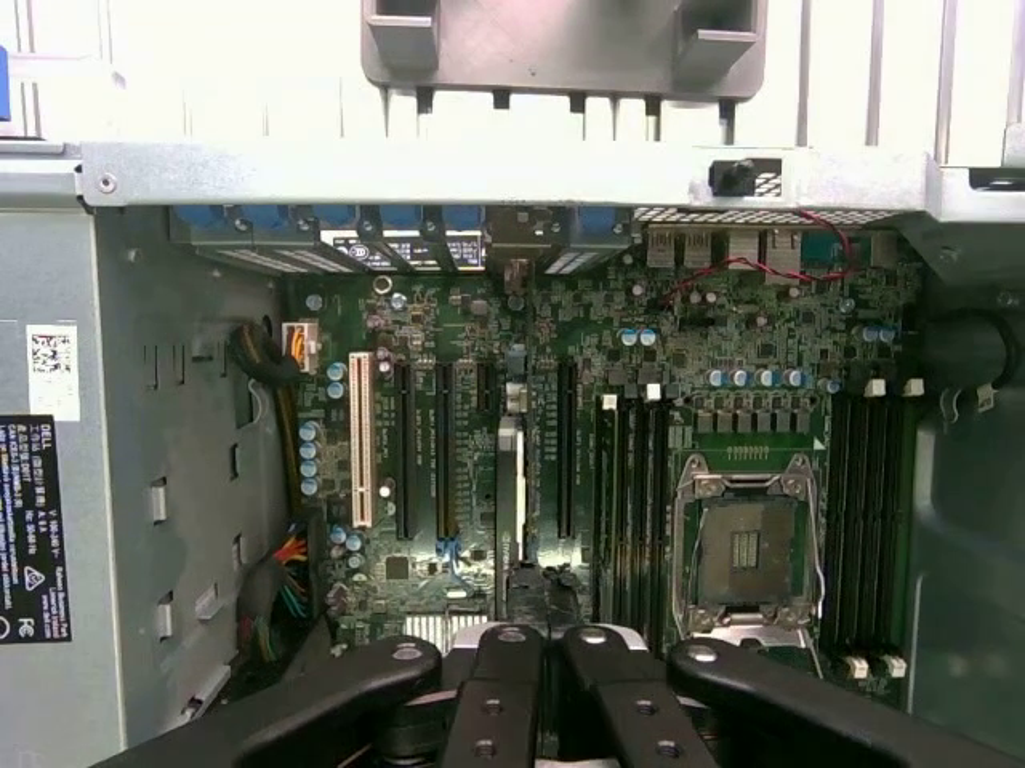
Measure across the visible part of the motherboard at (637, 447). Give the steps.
True size ≈ 31.6 cm
Endpoints: (299, 426), (908, 464)
Size in the image = √((908 - 299)² + (464 - 426)²) = 610 px
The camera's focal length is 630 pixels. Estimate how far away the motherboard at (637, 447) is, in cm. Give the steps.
Depth = focal length × true size / size in the image = 630 × 31.6 / 610 = 32.6 cm
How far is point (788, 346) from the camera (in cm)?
32.4
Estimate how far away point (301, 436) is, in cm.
31.0
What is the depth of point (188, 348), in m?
0.22
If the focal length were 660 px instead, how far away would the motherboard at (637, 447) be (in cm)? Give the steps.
Depth = focal length × true size / size in the image = 660 × 31.6 / 610 = 34.2 cm
